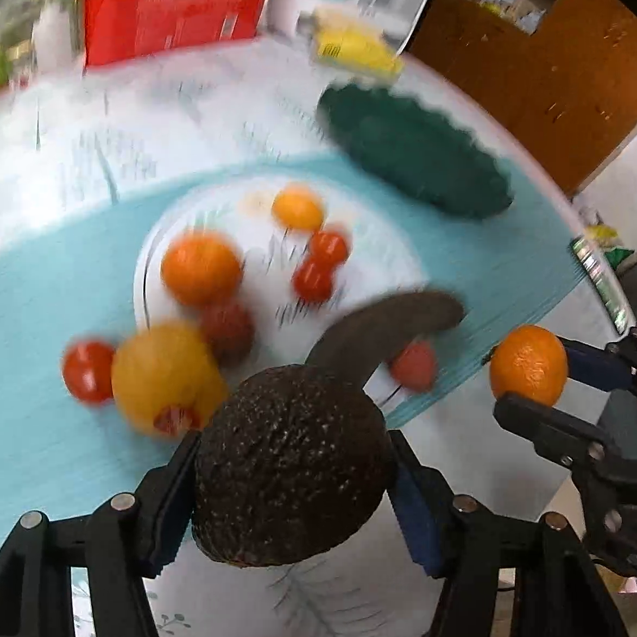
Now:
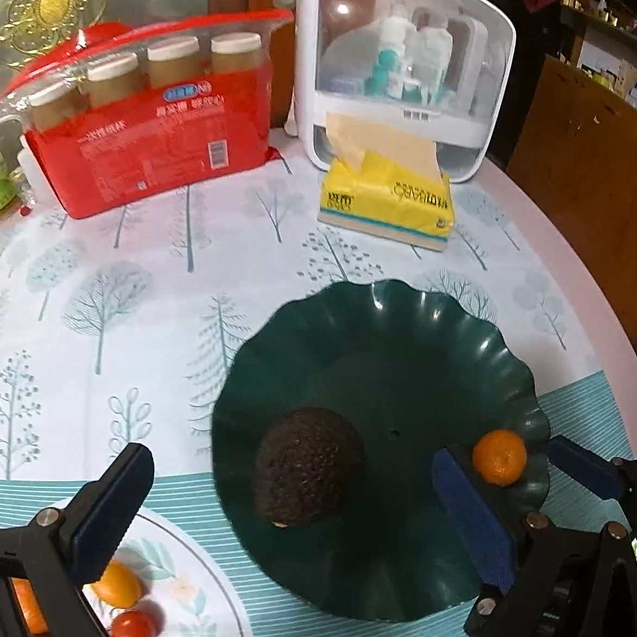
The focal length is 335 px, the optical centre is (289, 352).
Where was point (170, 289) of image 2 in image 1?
[233, 84]
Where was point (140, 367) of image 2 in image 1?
[238, 112]
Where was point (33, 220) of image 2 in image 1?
[38, 84]
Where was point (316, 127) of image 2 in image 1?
[302, 16]
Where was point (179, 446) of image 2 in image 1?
[295, 141]
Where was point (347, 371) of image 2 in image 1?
[375, 117]
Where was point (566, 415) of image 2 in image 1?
[499, 166]
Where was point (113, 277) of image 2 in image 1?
[175, 82]
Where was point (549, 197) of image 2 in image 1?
hidden
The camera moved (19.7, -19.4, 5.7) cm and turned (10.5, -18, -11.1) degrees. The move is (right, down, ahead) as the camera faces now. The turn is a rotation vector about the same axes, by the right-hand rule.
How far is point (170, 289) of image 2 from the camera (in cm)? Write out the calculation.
Same point in image 1: (233, 84)
Lens distortion: too large to triangulate
Estimated depth ≈ 28.2 cm
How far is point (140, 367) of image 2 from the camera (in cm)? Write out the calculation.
Same point in image 1: (238, 112)
Lens distortion: too large to triangulate
Estimated depth ≈ 24.3 cm
